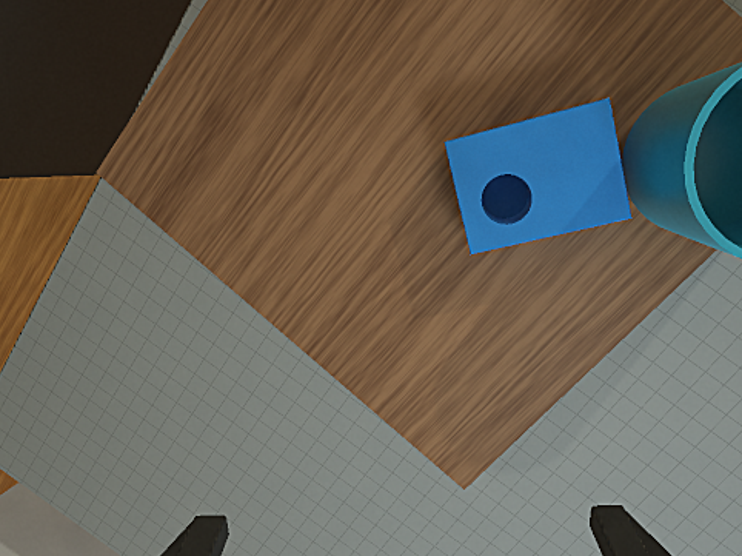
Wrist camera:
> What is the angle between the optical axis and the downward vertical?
17°
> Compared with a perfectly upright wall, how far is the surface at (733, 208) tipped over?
90°
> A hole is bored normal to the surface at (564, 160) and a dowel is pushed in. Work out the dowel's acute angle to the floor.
90°
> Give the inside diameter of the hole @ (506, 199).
2 centimetres
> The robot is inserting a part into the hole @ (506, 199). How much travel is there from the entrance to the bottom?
3 centimetres
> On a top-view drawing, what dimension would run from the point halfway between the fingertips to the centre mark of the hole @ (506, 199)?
8 centimetres
